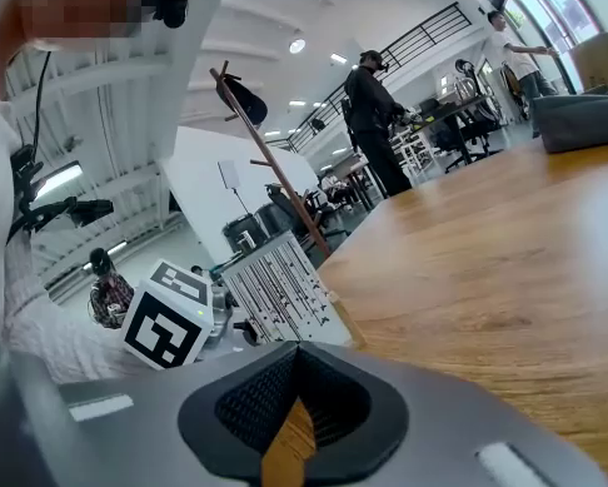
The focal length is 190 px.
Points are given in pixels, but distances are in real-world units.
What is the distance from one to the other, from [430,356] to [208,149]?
3883 millimetres

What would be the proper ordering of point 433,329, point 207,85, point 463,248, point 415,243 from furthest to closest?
point 207,85 → point 415,243 → point 463,248 → point 433,329

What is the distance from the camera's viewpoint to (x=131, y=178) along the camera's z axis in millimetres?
2266

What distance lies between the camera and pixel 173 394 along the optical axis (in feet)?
0.138

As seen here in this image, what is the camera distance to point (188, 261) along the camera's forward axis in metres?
3.966

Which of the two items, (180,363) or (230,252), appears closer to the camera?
(180,363)

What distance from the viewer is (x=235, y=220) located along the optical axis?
2.909 meters

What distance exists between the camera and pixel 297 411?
154mm

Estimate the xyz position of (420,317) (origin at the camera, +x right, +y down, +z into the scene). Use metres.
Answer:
(0.126, 0.079, 0.178)

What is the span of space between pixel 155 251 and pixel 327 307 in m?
4.930

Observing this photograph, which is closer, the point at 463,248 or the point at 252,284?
the point at 252,284

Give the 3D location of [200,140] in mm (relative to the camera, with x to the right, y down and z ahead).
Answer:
(-1883, -1890, 2960)

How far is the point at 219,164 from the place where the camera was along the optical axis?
2.410m

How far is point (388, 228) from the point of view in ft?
1.570

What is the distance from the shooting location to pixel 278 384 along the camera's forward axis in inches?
3.02

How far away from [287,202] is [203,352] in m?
2.449

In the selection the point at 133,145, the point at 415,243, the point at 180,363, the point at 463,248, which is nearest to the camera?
the point at 180,363

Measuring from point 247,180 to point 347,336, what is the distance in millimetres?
3730

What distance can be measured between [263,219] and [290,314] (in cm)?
335.3

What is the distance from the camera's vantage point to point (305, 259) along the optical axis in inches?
7.56

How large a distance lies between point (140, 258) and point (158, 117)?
3316 millimetres

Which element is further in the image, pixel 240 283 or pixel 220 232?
pixel 220 232

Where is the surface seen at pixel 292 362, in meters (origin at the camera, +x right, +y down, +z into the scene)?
(-0.006, 0.063, 0.090)
